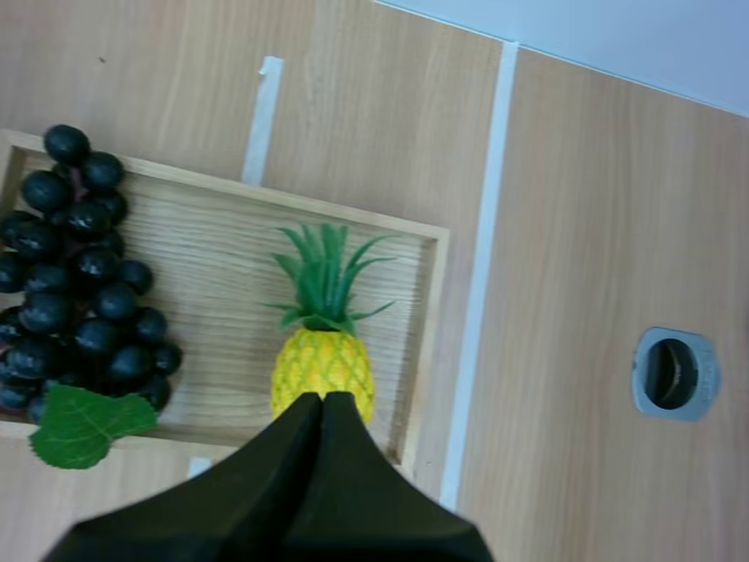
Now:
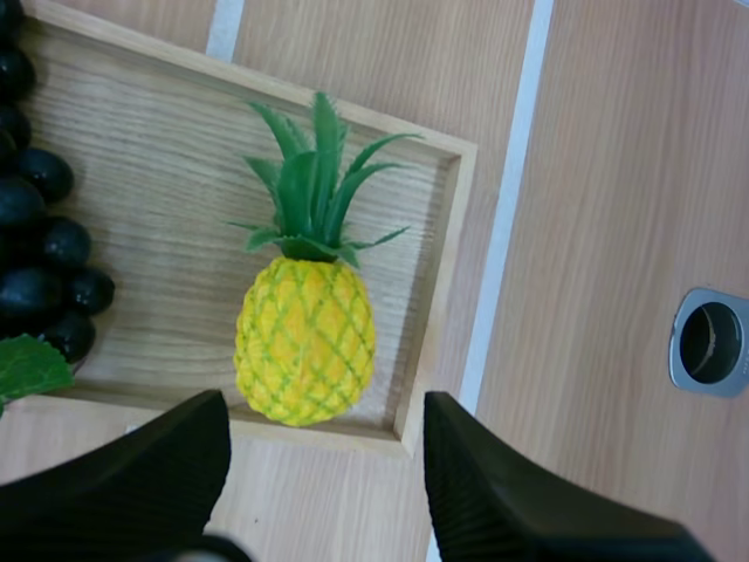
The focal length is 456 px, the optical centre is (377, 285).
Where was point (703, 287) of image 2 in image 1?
[659, 326]
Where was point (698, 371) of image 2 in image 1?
[666, 398]
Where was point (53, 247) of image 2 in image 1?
[144, 330]
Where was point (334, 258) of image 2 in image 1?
[339, 329]
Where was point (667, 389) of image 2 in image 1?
[634, 415]
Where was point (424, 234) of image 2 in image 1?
[413, 299]
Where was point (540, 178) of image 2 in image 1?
[507, 246]
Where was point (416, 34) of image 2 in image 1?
[399, 145]
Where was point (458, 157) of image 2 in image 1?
[435, 240]
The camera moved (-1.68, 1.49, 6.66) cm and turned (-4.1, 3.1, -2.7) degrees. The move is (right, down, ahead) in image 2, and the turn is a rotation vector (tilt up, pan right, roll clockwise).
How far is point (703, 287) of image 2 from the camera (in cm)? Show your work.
Same point in image 1: (659, 326)
Lens distortion: small
Corrected for the turn = (659, 326) rotated by (4.1, -3.1, 2.7) degrees = (623, 305)
Parallax in x = 623 - 703 = -80 px
Pixels from centre = 623 - 377 = 246 px
Depth = (focal length * move right - pixels from centre * move ahead) / parallax = (456 * (-1.68) - 246 * 6.66) / (-80) = (-766.08 - 1638.36) / (-80) = -2404.44 / (-80) = 30.1 cm
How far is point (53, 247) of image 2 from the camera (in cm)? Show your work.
Same point in image 1: (144, 330)
Lens distortion: small
Corrected for the turn = (144, 330) rotated by (4.1, -3.1, 2.7) degrees = (112, 286)
Parallax in x = 112 - 53 = 59 px
Pixels from centre = 112 - 377 = -265 px
Depth = (focal length * move right - pixels from centre * move ahead) / parallax = (456 * (-1.68) - (-265) * 6.66) / 59 = (-766.08 - (-1764.9)) / 59 = 998.82 / 59 = 16.9 cm
